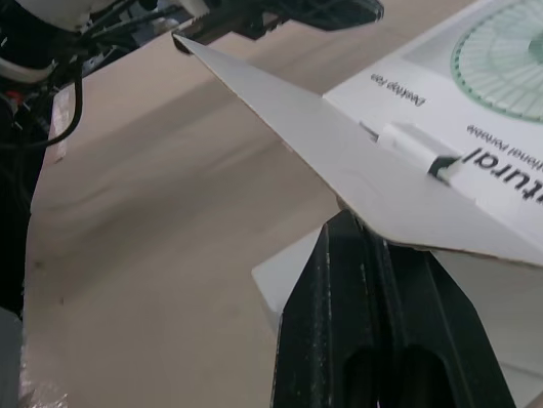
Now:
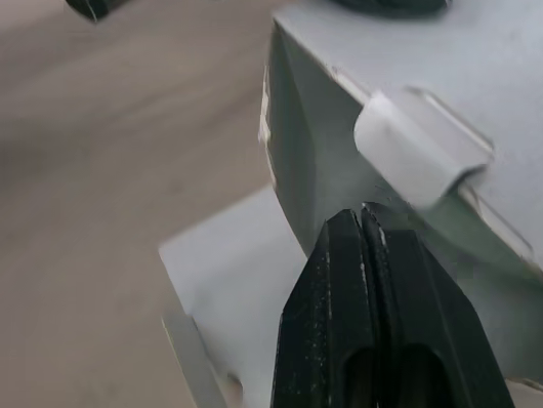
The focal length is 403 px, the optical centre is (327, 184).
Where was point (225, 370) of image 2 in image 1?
hidden
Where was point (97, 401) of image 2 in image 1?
[199, 380]
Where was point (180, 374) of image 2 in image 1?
[257, 359]
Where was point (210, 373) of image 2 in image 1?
hidden
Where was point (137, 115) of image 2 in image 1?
[225, 183]
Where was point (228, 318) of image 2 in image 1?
hidden
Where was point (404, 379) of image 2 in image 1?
on the gripper
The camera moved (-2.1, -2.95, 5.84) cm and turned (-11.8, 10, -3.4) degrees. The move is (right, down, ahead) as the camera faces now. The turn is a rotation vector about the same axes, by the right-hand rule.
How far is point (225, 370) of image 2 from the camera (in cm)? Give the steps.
Match in image 1: hidden, so can't triangulate
Estimated depth ~ 15.5 cm
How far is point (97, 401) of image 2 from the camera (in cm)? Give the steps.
Match in image 1: (199, 380)
Lens distortion: small
Corrected for the turn = (199, 380) rotated by (11.8, -10, 3.4) degrees = (120, 286)
Shift in y = 286 - 401 = -115 px
Pixels from centre = 286 - 184 = 102 px
Depth = (focal length * move down - pixels from centre * move ahead) / shift = (403 * (-2.95) - 102 * 5.84) / (-115) = (-1188.85 - 595.68) / (-115) = -1784.53 / (-115) = 15.5 cm
